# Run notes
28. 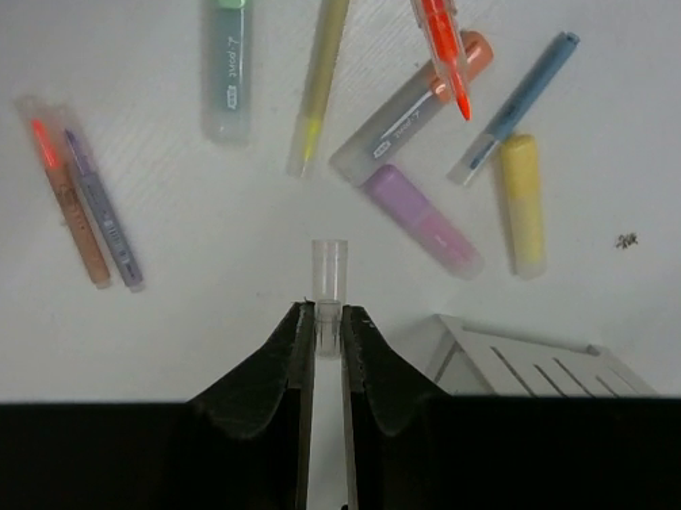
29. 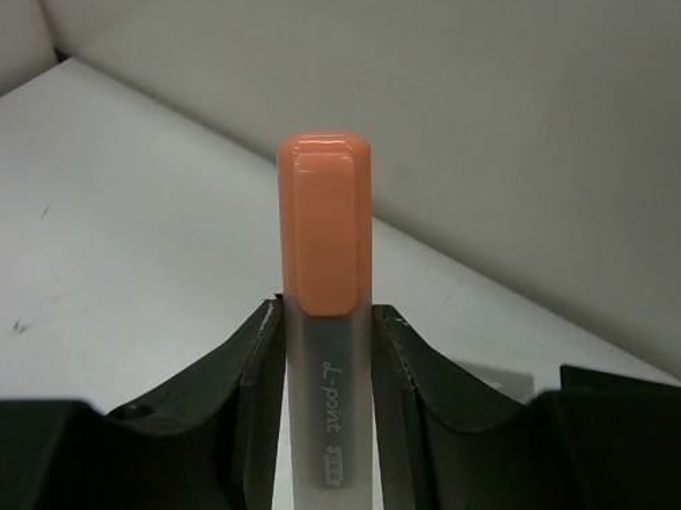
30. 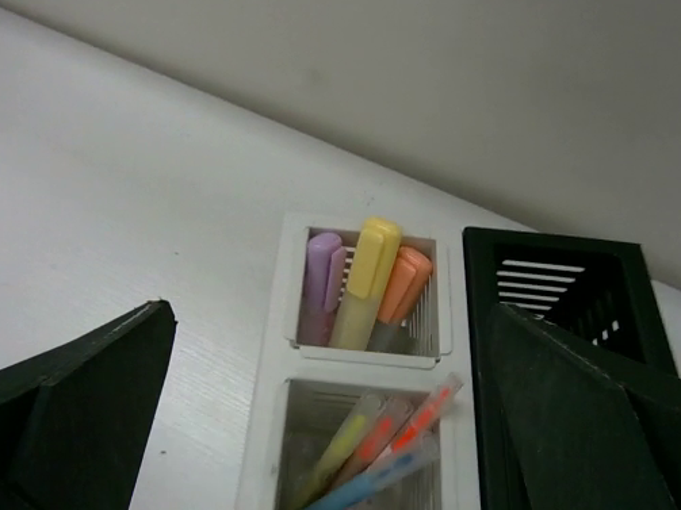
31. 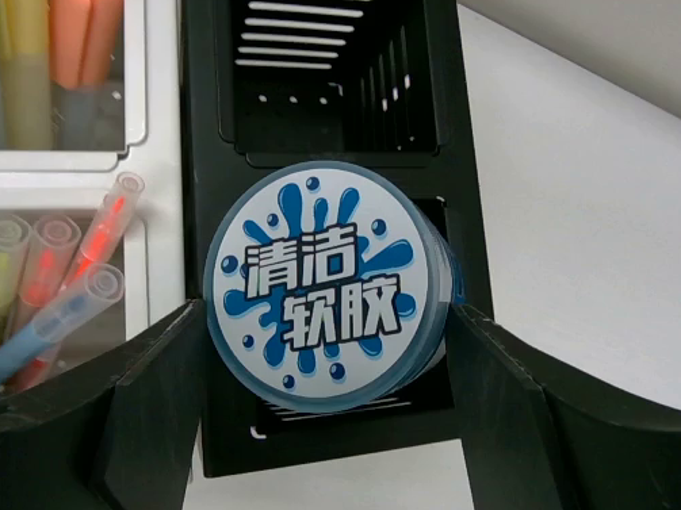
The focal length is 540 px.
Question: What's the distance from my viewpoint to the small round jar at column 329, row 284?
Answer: Around 5.5 inches.

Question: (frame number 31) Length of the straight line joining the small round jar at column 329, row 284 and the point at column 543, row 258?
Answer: 10.1 inches or so.

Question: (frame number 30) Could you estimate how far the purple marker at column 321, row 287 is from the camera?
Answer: Maybe 11.9 inches.

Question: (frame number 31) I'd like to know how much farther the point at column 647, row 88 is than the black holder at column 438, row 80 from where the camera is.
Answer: About 7.9 inches further away.

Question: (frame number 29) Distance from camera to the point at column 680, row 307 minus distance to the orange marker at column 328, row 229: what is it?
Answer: The point at column 680, row 307 is 11.4 inches farther back.

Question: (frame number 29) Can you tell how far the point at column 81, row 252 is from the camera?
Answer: Its depth is about 19.4 inches.

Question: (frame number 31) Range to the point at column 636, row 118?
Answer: 15.6 inches from the camera.

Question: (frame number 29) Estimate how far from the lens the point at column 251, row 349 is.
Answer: It's 4.1 inches away.

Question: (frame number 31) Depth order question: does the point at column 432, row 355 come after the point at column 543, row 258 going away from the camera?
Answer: No

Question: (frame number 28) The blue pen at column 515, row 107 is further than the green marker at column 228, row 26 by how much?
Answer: It's 2.9 inches deeper.

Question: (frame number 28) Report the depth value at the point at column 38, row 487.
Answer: About 1.2 inches.

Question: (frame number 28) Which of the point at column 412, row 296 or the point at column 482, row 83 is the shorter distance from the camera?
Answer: The point at column 482, row 83.

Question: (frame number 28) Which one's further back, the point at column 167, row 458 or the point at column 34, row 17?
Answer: The point at column 34, row 17, it's more distant.

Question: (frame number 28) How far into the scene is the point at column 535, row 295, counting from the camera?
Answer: That's 17.3 inches.

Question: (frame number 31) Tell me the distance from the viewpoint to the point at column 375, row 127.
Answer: That's 10.1 inches.

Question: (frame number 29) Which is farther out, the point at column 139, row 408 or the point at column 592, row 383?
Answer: The point at column 592, row 383 is farther.

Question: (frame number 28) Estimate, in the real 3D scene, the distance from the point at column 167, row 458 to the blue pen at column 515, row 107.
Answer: Approximately 13.9 inches.

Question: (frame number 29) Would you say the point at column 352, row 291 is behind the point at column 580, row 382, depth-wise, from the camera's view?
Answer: No

